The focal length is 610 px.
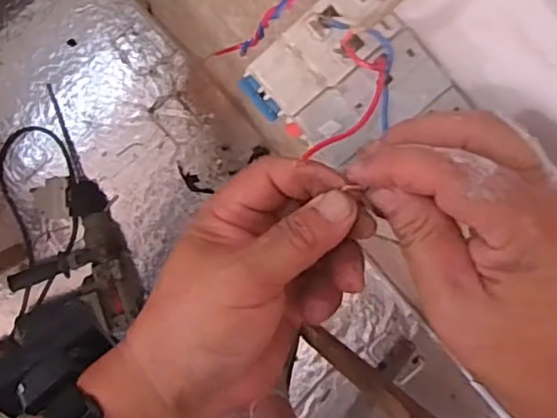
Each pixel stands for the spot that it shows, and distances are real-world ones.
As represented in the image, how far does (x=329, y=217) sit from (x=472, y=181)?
0.060m

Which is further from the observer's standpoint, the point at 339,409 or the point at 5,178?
the point at 339,409

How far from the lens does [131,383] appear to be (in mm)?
275

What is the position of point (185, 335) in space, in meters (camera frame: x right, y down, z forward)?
(-0.042, 0.057, 0.272)

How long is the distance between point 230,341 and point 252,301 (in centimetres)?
2.0

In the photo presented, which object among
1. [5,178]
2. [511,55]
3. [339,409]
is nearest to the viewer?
[511,55]

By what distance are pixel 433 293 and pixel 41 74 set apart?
956 mm

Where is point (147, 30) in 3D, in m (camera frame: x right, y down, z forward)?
(-0.238, -0.325, 1.073)

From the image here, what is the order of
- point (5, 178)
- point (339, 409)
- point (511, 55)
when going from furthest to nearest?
point (339, 409), point (5, 178), point (511, 55)

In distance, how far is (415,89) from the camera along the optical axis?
316 mm

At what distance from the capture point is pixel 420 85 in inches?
12.44

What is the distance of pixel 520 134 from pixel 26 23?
3.241 ft

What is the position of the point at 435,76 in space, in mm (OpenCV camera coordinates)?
(73, -65, 317)

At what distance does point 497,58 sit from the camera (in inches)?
10.99

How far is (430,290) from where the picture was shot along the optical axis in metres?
0.277

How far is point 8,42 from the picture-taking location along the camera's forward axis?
1.030m

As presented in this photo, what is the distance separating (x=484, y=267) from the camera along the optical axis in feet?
0.876

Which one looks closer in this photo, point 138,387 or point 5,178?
point 138,387

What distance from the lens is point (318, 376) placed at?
1.173 metres

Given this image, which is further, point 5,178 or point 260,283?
point 5,178

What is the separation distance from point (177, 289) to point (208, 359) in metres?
0.034

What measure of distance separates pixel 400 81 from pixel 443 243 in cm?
8.7

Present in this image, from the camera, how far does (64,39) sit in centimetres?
105.0
